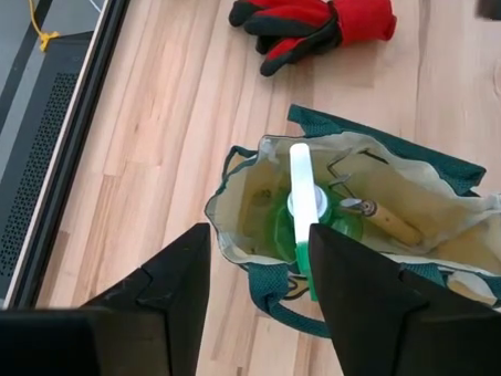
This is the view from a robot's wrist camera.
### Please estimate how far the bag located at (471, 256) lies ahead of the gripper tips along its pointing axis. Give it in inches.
4.2 in or so.

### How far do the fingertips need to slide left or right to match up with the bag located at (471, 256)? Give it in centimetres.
14.9 cm to the right, roughly.

